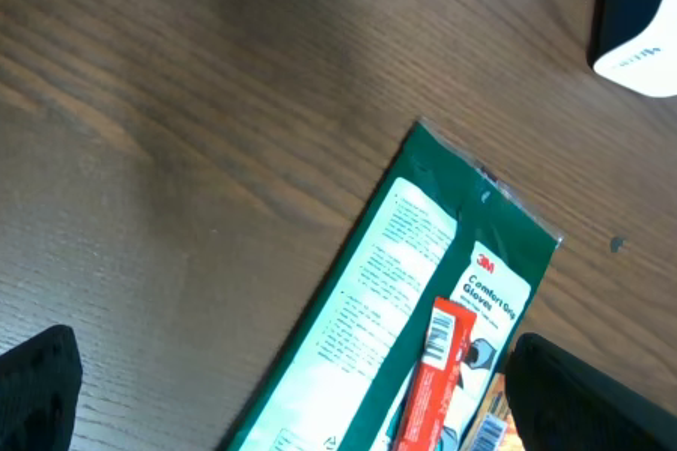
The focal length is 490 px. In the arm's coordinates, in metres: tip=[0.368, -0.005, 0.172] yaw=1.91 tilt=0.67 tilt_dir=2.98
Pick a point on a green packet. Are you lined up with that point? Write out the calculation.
Green packet: at (446, 241)
Where the gripper would land if lowered vertically: (173, 287)
Gap right in the image ≈ 0.166 m
Gap up in the image ≈ 0.027 m
Image right, in the arm's axes = (cos(yaw), sin(yaw)) = (cos(1.91), sin(1.91)) = (-0.333, 0.943)
Image up, in the arm's axes = (-sin(yaw), cos(yaw)) = (-0.943, -0.333)
Move = gap right × image right + gap up × image up = 0.166 × (-0.333, 0.943) + 0.027 × (-0.943, -0.333) = (-0.081, 0.148) m
Target = tip + move = (0.368, -0.005) + (-0.081, 0.148) = (0.287, 0.143) m
Distance to move = √((-0.081)² + 0.148²) = 0.169 m
Lined up (within 0.02 m)? 0.169 ≥ 0.02, so no
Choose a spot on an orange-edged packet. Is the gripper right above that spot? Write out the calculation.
Orange-edged packet: at (452, 319)
Where the gripper would land if lowered vertically: (173, 287)
Gap right in the image ≈ 0.167 m
Gap up in the image ≈ -0.021 m
Image right, in the arm's axes = (cos(yaw), sin(yaw)) = (cos(1.91), sin(1.91)) = (-0.333, 0.943)
Image up, in the arm's axes = (-sin(yaw), cos(yaw)) = (-0.943, -0.333)
Move = gap right × image right + gap up × image up = 0.167 × (-0.333, 0.943) + (-0.021) × (-0.943, -0.333) = (-0.036, 0.164) m
Target = tip + move = (0.368, -0.005) + (-0.036, 0.164) = (0.332, 0.159) m
Distance to move = √((-0.036)² + 0.164²) = 0.168 m
Lined up (within 0.02 m)? 0.168 ≥ 0.02, so no
